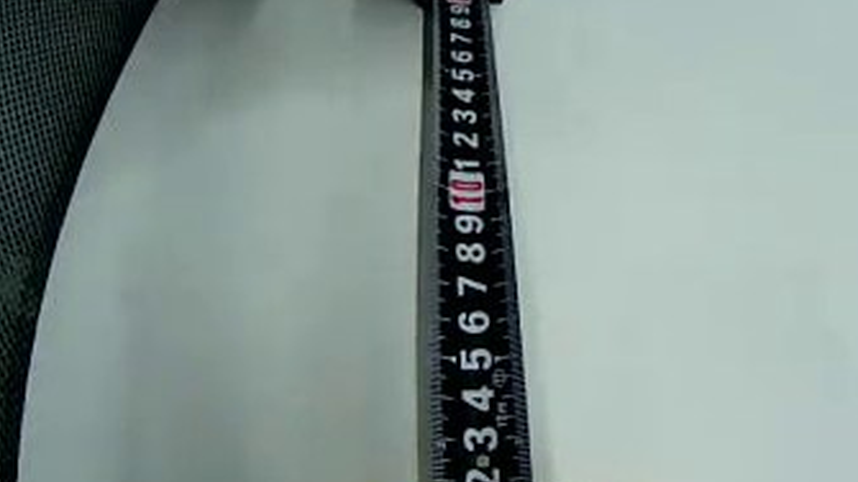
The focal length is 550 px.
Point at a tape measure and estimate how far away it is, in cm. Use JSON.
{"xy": [480, 462], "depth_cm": 11.7}
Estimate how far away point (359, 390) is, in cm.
14.3
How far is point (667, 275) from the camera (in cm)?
15.6
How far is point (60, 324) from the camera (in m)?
0.154
